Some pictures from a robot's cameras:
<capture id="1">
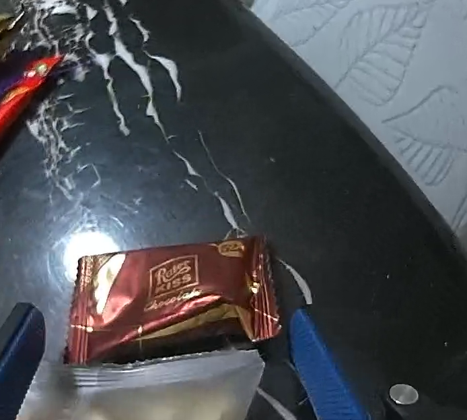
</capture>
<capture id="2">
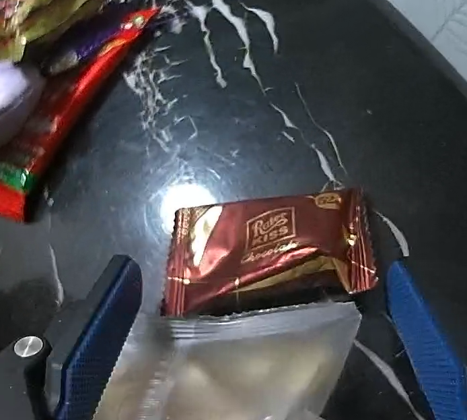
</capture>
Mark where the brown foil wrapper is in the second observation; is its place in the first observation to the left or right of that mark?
left
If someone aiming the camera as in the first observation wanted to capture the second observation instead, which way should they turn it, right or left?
left
